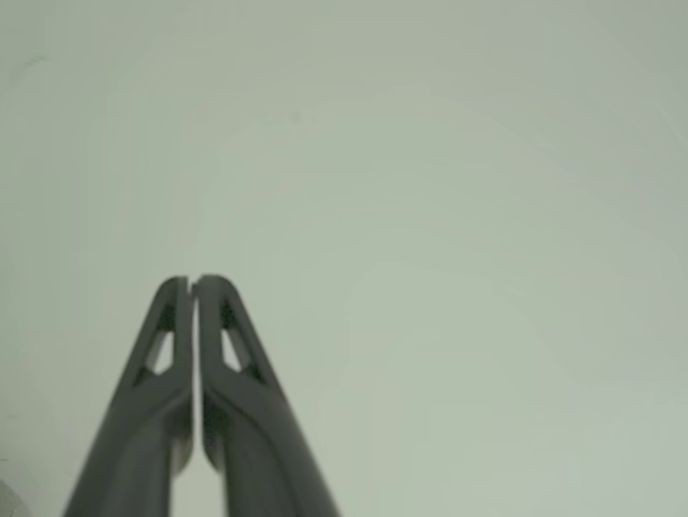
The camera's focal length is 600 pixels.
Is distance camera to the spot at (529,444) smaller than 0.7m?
no
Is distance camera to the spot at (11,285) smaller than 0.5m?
no
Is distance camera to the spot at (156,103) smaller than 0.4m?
no
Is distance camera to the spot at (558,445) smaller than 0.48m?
no
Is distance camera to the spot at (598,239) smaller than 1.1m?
yes
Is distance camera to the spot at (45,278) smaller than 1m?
yes
